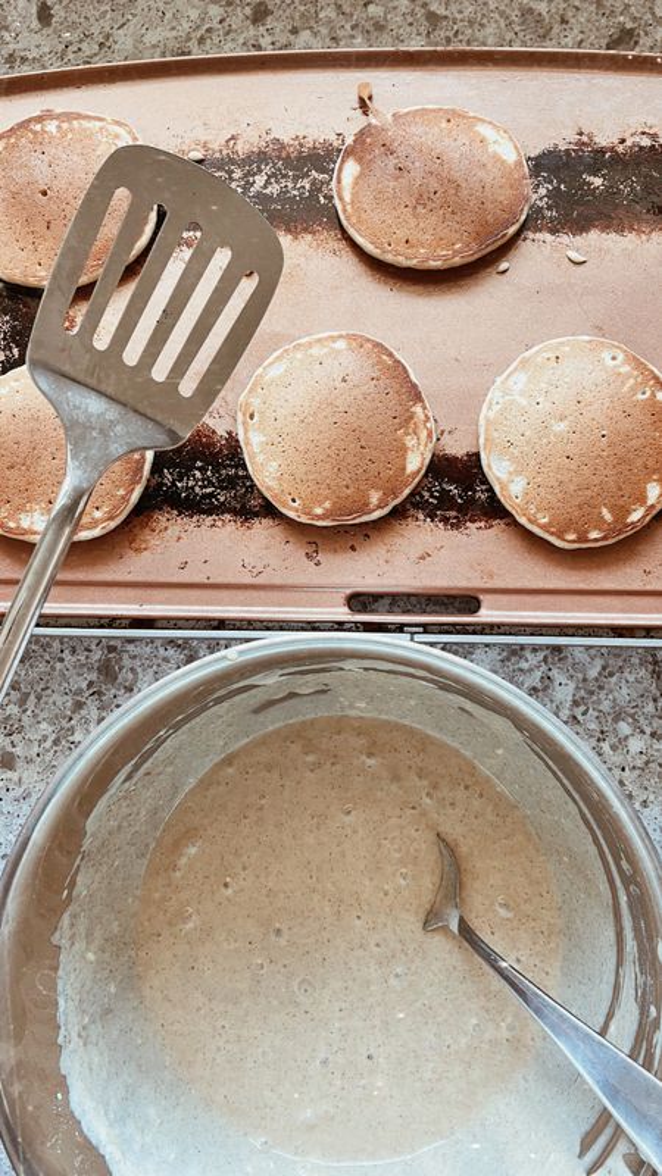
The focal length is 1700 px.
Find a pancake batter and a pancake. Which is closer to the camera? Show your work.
Pancake batter: pixel (342, 943), depth ≈ 66.8 cm
Pancake: pixel (336, 429), depth ≈ 76.7 cm
Comparison: 66.8 < 76.7
Answer: pancake batter
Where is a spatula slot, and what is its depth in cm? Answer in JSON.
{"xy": [100, 252], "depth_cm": 78.9}
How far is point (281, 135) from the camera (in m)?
0.797
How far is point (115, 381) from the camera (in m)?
0.689
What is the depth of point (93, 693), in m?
0.770
